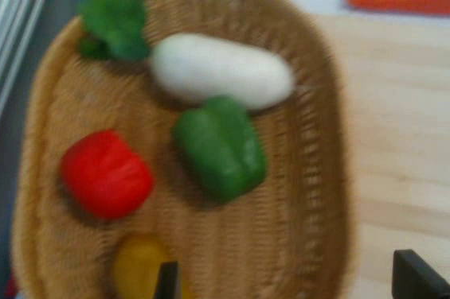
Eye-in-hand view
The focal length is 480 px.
distance the red pepper @ (107,178) and the green pepper @ (215,135)
Measure in centimetres. Tell me briefly.
Answer:
About 9.4 centimetres, straight-line.
I'm wondering whether the green pepper @ (215,135) is less wide than 11 centimetres.
Answer:
yes
what is distance of the basket @ (264,258) to the camera
Measure in centimetres. Tell me briefly.
Answer:
That's 42.1 centimetres.
